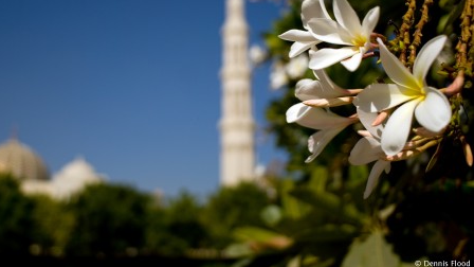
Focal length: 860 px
Q1. Along the viewing direction, how far away is the white plumeria flower at 406,96, in cm? Tell me briefly.
A1. Depth: 53.3 centimetres.

Q2. In this picture, how far from the camera is the flower petal at 315,118, in cm? Tell me briefly.
A2. Looks like 54.1 centimetres.

Q3. Compute the depth of the point at 315,5 in camera coordinates. [cm] Tell me briefly.
A3. 54.0 centimetres.

Q4. How far back from the lens is the point at 305,92, in cm? Answer in a sentence.
A4. I'd say 53.9 centimetres.

Q5. Estimate the camera's range to the point at 427,107. [cm] Answer in a sentence.
A5. The point at 427,107 sits about 53.1 centimetres away.

Q6. Work out how far the point at 374,141 is from the camera's viewpoint. [cm] Tell me briefly.
A6. About 53.5 centimetres.

Q7. need distance the point at 374,141 to the white plumeria flower at 406,96
[cm] Tell me briefly.
A7. Estimated: 3.4 centimetres.

